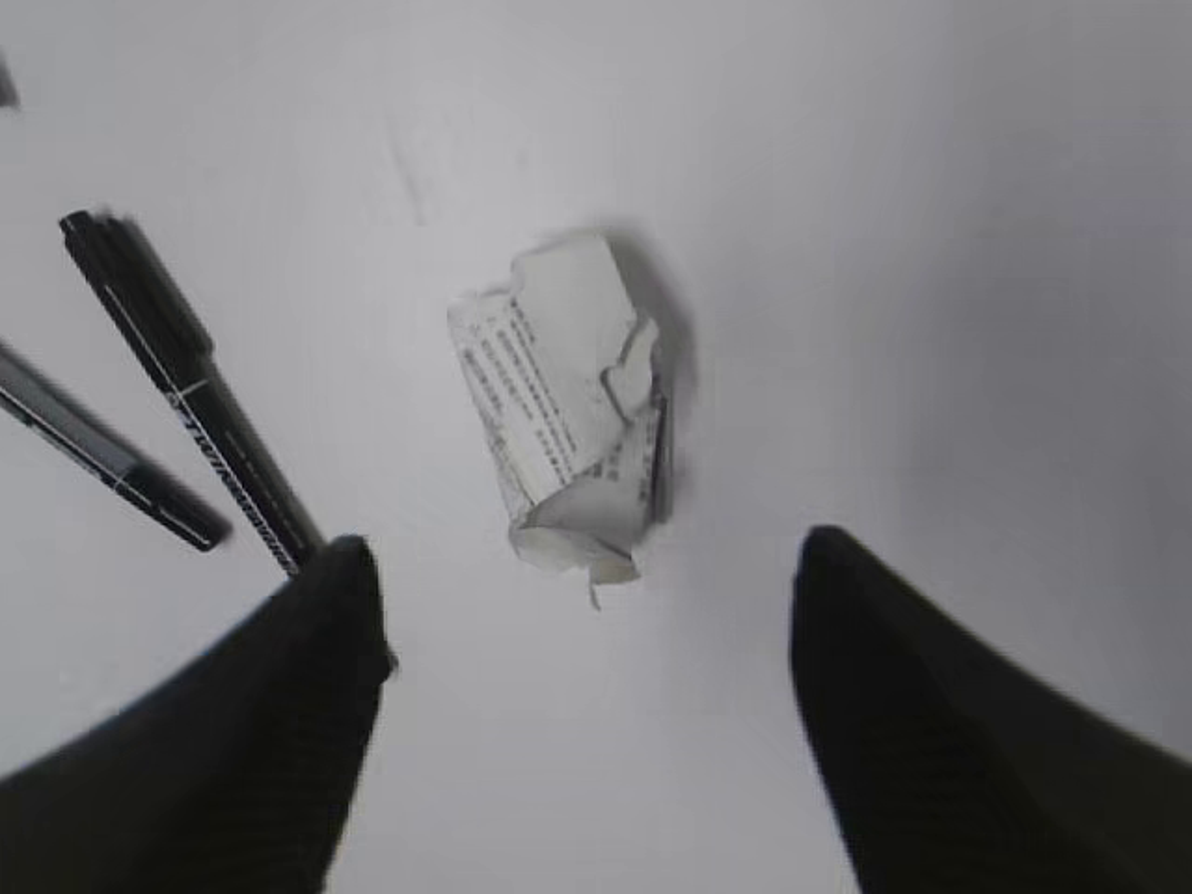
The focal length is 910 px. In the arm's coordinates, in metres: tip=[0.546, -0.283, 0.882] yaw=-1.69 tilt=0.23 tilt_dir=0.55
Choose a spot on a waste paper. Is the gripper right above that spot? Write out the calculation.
Waste paper: pixel (570, 412)
Going straight down, the gripper lands at: (644, 416)
Gap right in the image ≈ -0.018 m
Gap up in the image ≈ 0.001 m
Image right, in the arm's axes = (cos(yaw), sin(yaw)) = (cos(-1.69), sin(-1.69)) = (-0.119, -0.993)
Image up, in the arm's axes = (-sin(yaw), cos(yaw)) = (0.993, -0.119)
Move = gap right × image right + gap up × image up = -0.018 × (-0.119, -0.993) + 0.001 × (0.993, -0.119) = (0.003, 0.018) m
Goal = tip + move = (0.546, -0.283) + (0.003, 0.018) = (0.549, -0.265) m
Length of the move = √(0.003² + 0.018²) = 0.018 m
Lined up (within 0.02 m)? 0.018 < 0.02, so yes
